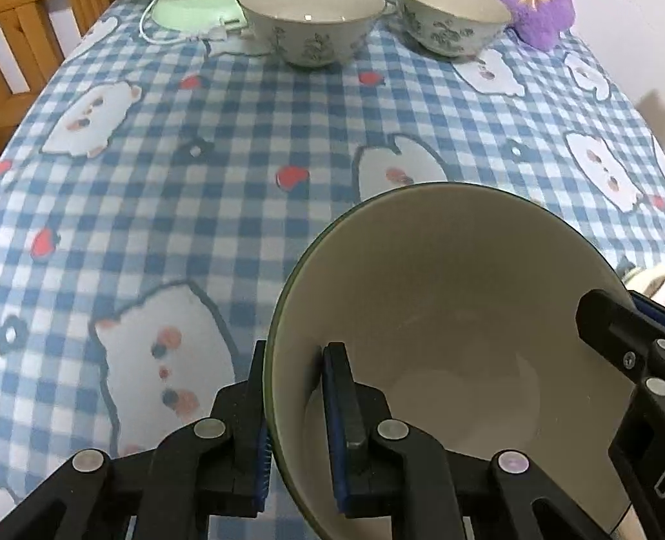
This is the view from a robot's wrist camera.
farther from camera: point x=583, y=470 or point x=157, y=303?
point x=157, y=303
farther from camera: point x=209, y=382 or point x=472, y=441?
point x=209, y=382
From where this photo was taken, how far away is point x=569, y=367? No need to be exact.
5 inches
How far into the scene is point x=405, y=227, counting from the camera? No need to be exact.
5 inches
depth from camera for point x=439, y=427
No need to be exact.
6 inches
